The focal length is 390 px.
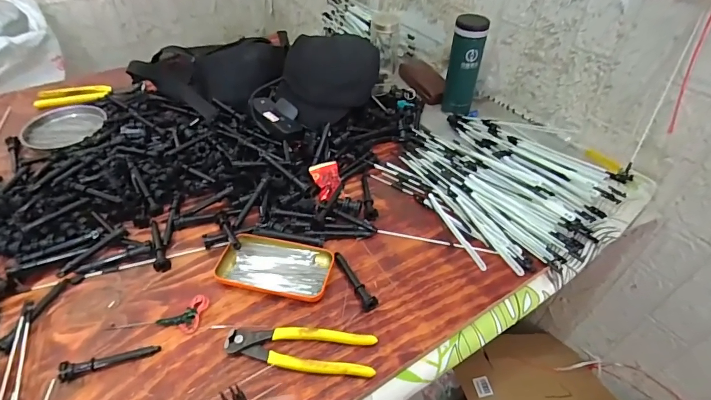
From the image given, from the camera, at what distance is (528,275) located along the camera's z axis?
521mm

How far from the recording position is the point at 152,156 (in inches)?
26.01

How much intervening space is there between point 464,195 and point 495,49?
0.421 meters

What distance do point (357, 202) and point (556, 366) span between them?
69.5 cm

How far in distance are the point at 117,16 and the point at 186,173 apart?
1.412m

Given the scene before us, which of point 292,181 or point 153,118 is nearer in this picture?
point 292,181

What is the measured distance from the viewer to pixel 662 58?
58.2 cm

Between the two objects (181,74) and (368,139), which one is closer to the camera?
(368,139)

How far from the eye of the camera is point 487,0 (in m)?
0.814

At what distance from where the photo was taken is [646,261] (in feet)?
2.382

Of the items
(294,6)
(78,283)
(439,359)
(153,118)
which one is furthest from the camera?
(294,6)

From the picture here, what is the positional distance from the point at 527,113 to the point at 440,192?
1.183ft

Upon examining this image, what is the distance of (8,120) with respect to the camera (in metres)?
0.789

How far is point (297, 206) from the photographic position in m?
0.582

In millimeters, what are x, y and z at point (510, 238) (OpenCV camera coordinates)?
(222, 56, 552)

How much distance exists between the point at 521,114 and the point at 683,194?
32.3 cm

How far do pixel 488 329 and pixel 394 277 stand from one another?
134mm

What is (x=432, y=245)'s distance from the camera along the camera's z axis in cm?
55.5

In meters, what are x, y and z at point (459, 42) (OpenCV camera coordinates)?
(0.196, -0.294, 0.733)

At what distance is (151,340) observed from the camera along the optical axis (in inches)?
17.64

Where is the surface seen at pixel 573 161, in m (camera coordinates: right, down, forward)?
(0.351, -0.062, 0.623)

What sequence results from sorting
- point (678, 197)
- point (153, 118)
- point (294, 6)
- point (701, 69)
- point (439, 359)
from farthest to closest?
1. point (294, 6)
2. point (153, 118)
3. point (678, 197)
4. point (701, 69)
5. point (439, 359)
